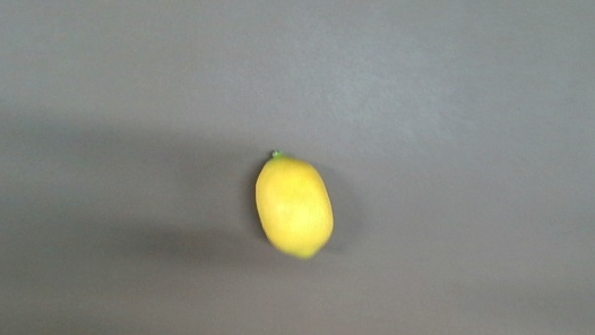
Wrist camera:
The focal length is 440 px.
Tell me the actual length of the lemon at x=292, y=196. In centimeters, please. Around 8.9 centimeters.
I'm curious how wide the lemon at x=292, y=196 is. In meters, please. Around 0.057 meters.
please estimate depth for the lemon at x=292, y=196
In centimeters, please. Around 34.1 centimeters.
